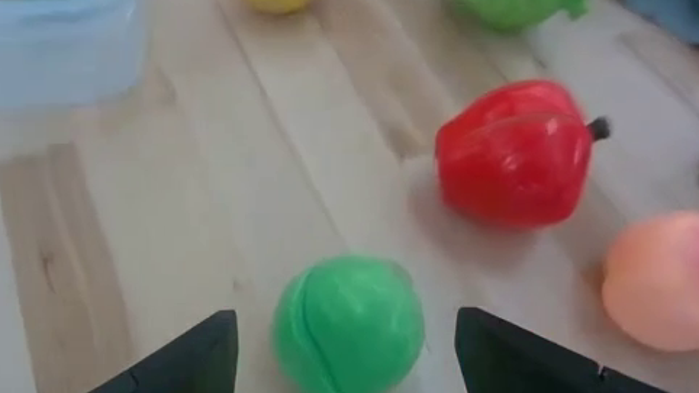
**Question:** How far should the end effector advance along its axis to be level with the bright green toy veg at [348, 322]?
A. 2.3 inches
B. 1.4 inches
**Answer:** B. 1.4 inches

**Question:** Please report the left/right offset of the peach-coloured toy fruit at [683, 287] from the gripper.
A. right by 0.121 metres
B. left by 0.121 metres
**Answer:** A. right by 0.121 metres

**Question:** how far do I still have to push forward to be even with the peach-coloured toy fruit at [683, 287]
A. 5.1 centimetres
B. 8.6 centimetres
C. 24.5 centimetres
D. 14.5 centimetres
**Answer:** A. 5.1 centimetres

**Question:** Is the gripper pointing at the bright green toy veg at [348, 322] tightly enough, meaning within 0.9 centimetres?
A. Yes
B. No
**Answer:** B. No

